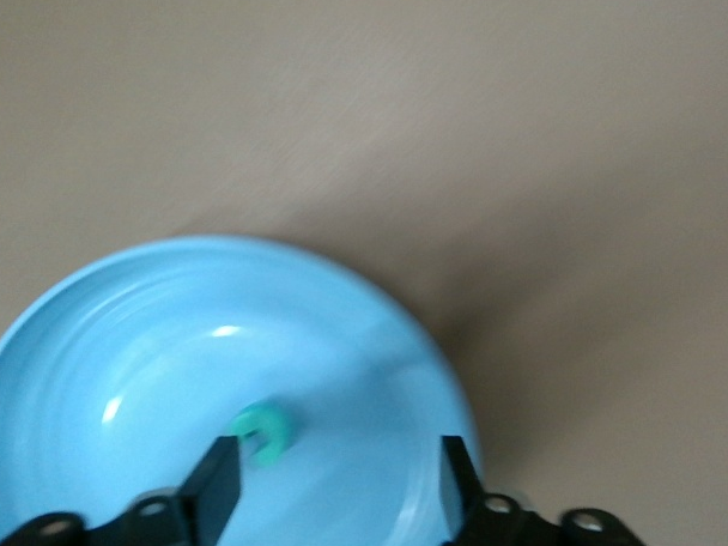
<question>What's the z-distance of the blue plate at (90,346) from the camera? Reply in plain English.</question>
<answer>Somewhere near 18.5 cm.</answer>
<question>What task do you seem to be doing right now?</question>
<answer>Handling a small object on a plate</answer>
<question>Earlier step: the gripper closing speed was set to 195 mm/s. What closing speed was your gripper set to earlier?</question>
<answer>195 mm/s</answer>
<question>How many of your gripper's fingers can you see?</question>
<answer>I can see two gripper fingers.</answer>
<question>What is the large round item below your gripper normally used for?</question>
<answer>It looks like a plate or shallow bowl, which is normally used for holding food.</answer>
